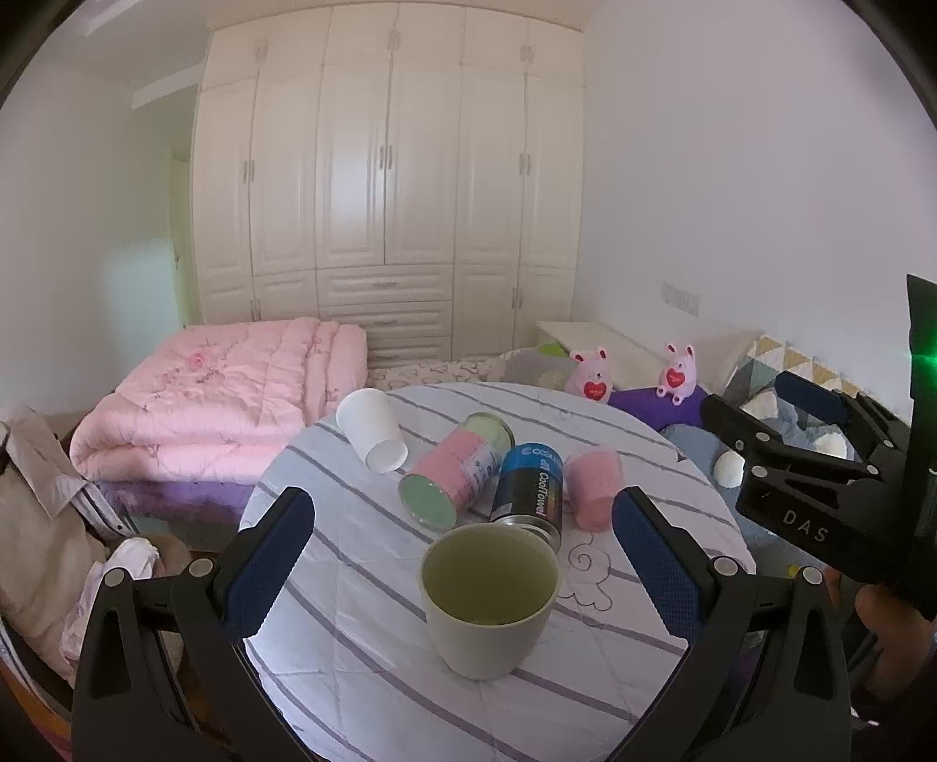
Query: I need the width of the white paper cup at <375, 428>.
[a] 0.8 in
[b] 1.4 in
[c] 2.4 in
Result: c
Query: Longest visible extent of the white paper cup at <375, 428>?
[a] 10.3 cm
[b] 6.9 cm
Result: a
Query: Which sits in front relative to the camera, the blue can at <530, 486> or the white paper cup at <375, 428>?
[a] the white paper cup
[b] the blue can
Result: b
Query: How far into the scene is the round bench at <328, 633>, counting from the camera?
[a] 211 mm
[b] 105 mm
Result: a
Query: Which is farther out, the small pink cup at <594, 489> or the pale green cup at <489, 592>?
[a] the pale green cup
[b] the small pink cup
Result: b
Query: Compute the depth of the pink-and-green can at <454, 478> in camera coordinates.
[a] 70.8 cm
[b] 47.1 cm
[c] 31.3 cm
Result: c
